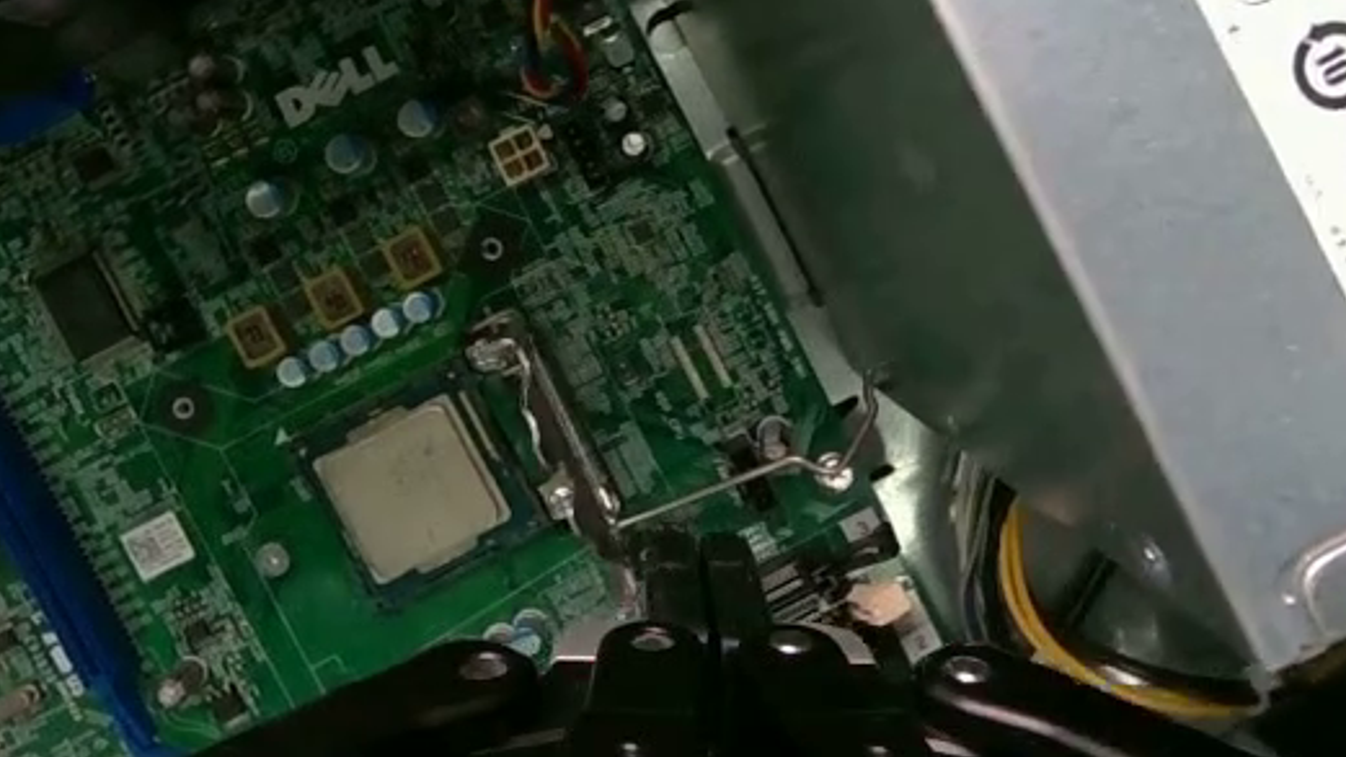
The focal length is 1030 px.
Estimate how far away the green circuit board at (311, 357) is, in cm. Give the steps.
True size ~ 15.9 cm
Edges: (52, 489), (705, 159)
Apparent size = sqrt((705 - 52)**2 + (489 - 159)**2) = 732 px
Depth = focal length * true size / apparent size = 1030 * 15.9 / 732 = 22.4 cm
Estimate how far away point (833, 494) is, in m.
0.222
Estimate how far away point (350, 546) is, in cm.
21.9
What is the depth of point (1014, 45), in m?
0.078
